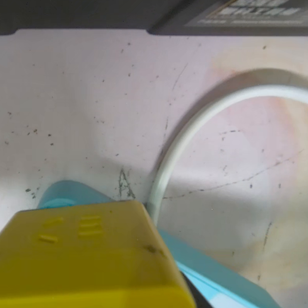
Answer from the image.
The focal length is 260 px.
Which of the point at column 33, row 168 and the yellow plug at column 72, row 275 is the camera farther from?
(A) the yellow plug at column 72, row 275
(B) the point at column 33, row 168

(B)

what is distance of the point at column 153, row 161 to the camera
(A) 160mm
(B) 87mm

(A)

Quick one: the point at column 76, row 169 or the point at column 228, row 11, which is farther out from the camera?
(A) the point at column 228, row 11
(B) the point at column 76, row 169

(B)

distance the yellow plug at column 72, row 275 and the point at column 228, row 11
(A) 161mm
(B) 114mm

(B)

